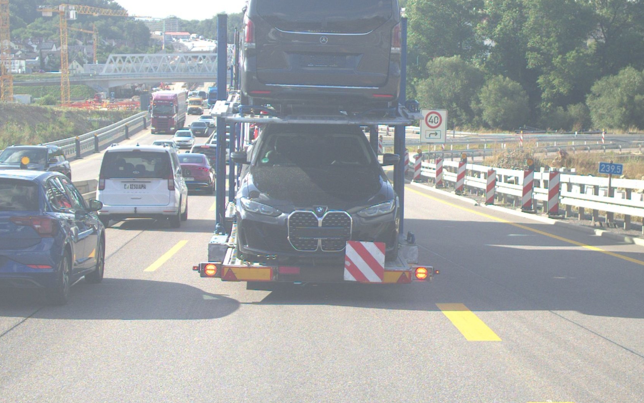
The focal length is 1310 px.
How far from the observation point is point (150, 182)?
27.7 m

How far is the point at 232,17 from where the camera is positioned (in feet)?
56.8

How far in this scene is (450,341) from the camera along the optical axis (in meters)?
11.4

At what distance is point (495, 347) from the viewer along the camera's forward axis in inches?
437

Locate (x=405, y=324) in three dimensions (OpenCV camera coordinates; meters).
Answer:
(0.81, 1.18, 12.68)

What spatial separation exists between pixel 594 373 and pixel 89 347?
4173mm

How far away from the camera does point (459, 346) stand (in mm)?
11180

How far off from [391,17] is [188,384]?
6.32 metres

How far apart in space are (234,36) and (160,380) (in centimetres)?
870

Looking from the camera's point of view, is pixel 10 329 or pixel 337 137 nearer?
pixel 10 329

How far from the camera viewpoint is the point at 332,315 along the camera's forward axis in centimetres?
1343

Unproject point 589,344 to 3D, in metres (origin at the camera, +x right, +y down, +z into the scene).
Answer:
(2.31, 1.22, 11.35)

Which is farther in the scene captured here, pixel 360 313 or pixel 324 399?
pixel 360 313

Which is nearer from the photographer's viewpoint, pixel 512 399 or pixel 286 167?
pixel 512 399

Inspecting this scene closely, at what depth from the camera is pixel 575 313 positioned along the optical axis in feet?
44.3

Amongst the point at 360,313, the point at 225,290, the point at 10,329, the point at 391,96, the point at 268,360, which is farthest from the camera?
the point at 225,290

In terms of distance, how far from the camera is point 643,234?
26.7 meters

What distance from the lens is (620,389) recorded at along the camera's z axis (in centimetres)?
903

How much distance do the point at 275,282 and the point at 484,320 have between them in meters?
2.44

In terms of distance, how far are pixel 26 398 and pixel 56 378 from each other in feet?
3.14

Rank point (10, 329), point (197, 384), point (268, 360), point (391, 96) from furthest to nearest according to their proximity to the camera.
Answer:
point (391, 96), point (10, 329), point (268, 360), point (197, 384)

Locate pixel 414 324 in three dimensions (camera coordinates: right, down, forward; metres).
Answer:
(0.89, 1.18, 12.66)

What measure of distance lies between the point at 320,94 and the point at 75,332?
416 cm
